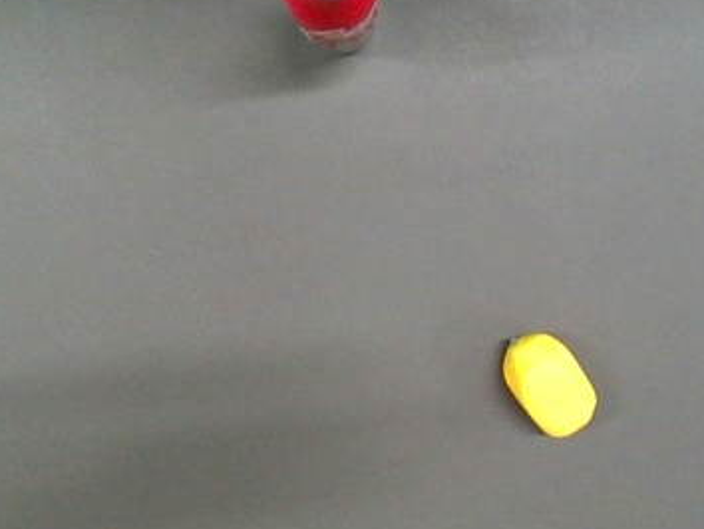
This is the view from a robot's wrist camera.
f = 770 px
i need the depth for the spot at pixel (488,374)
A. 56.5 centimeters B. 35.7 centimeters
A.

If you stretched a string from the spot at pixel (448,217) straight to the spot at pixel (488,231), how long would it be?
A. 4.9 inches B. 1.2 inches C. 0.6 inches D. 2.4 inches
B.

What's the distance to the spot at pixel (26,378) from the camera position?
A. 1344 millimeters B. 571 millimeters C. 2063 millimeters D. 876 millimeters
B.

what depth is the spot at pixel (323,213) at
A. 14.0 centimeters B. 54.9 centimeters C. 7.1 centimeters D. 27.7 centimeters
B.

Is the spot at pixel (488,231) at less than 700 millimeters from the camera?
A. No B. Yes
B.

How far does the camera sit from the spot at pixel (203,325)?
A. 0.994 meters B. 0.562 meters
B.

